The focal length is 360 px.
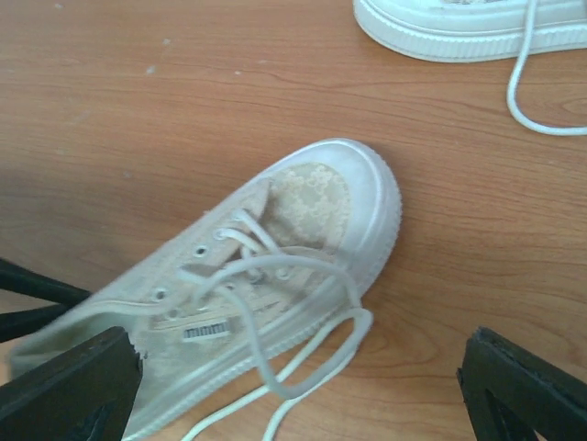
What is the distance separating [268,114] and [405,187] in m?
0.132

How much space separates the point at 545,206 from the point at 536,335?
80mm

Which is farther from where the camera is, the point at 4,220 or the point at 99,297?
the point at 4,220

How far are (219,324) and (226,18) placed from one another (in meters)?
0.317

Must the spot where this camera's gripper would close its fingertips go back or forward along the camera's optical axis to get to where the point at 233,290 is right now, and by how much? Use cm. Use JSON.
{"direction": "forward", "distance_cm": 9.2}

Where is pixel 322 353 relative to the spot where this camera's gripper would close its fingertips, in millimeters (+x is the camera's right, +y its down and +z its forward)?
(16, 48, 126)

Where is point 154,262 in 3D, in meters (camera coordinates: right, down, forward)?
(-0.079, 0.024, 0.203)

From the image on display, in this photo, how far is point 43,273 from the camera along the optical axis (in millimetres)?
297

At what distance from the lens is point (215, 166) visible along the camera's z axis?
296 mm

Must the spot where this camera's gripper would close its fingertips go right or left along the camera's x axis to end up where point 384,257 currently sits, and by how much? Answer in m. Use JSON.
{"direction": "right", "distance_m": 0.053}

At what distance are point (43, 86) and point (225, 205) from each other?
1.072 ft

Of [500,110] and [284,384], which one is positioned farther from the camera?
[500,110]

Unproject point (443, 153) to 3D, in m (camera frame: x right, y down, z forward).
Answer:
(0.105, -0.046, 0.252)

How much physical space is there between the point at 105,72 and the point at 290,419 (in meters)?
0.381

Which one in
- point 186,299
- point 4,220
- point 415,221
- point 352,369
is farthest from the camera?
point 4,220

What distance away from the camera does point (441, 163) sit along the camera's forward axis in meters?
0.250

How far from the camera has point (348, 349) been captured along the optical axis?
0.687ft

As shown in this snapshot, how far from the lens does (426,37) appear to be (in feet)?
0.866

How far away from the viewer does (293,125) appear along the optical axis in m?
0.293

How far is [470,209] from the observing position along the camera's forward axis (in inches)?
9.17

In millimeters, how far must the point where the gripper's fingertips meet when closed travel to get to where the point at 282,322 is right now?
100

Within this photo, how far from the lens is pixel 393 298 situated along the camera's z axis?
22.4cm

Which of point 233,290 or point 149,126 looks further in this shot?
point 149,126

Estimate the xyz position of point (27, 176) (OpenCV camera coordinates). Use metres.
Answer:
(-0.260, -0.042, 0.347)

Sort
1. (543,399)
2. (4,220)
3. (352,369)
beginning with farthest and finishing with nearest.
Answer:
(4,220), (352,369), (543,399)

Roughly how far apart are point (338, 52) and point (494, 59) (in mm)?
123

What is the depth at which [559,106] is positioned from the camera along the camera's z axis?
244mm
